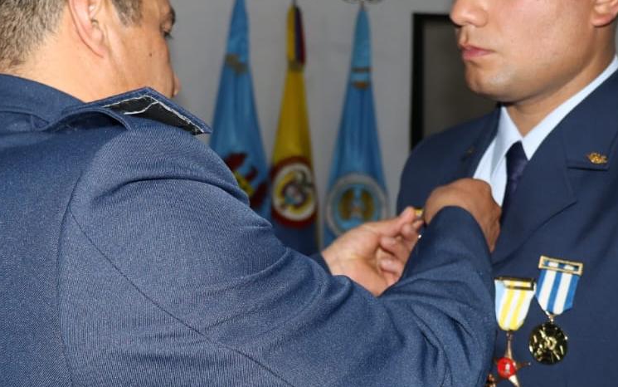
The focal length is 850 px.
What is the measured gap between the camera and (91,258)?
0.82m

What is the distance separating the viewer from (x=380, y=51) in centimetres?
551

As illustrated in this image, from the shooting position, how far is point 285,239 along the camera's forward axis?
17.1 feet

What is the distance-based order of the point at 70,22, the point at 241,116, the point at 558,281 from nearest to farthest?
the point at 70,22
the point at 558,281
the point at 241,116

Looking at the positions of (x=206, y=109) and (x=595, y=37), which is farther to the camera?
(x=206, y=109)

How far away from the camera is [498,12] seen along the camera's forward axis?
1.39 m

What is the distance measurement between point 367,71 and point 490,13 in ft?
12.8

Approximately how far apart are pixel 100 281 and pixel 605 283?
771 mm

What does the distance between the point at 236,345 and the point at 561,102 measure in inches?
34.0

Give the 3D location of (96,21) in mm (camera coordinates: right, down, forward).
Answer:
(-263, -213, 1063)

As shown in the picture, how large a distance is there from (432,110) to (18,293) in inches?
194

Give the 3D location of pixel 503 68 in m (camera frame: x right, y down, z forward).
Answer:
(0.32, -0.21, 1.40)

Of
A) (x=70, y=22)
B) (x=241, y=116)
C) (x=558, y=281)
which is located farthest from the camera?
(x=241, y=116)

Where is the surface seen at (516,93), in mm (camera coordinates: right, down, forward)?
(350, -168, 1426)

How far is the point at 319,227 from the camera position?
17.9 ft

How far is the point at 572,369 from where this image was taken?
1246mm

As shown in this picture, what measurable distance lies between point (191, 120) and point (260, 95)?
4388 mm

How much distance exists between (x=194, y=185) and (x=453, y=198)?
50cm

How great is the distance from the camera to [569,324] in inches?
49.8

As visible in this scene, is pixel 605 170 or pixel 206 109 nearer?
pixel 605 170

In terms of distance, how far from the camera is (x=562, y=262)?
1299 millimetres

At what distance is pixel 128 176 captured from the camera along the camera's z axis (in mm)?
828

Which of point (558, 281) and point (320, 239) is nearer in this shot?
point (558, 281)
